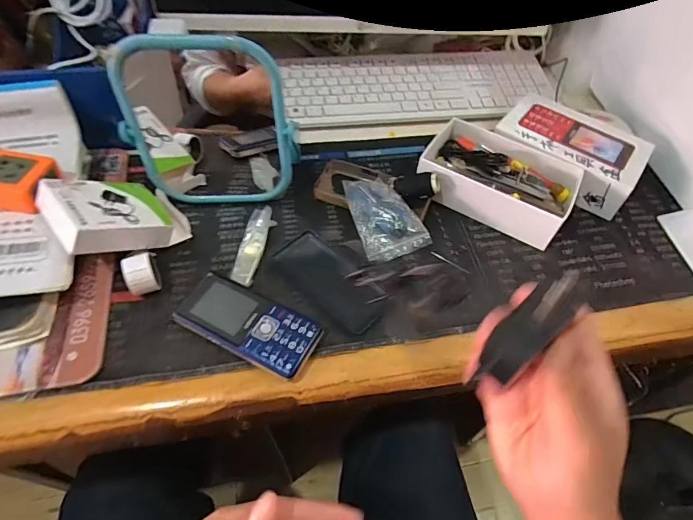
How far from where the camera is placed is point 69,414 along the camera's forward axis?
360mm

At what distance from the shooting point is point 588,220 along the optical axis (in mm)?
490

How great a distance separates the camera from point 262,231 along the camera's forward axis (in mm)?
464

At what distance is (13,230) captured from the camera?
40.8 cm

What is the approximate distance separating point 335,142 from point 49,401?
403 millimetres

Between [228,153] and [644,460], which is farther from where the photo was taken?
[644,460]

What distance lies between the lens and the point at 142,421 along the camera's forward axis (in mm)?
363

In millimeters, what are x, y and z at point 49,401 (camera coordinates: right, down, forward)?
(-242, 116, 365)

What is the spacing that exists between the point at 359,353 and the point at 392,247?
0.122m

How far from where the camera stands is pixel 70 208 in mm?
387

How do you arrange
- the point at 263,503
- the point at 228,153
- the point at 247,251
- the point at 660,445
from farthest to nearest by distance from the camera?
1. the point at 660,445
2. the point at 228,153
3. the point at 247,251
4. the point at 263,503

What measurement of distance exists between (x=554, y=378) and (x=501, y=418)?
0.174 ft

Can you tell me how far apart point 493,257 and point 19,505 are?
3.763ft

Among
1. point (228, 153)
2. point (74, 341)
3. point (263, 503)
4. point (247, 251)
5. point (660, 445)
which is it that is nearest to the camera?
point (263, 503)

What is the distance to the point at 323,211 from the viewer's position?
1.612ft

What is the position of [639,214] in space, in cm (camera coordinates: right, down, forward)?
(36.8, -5.8, 50.5)

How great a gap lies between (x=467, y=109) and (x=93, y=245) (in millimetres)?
484

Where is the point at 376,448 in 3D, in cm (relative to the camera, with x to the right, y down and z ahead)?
(4.2, 25.7, 57.5)

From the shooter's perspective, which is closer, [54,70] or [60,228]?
[60,228]

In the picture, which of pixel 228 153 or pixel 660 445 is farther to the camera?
pixel 660 445

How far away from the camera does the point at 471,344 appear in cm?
38.5

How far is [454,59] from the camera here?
2.110 feet

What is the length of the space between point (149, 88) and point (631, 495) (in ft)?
6.836
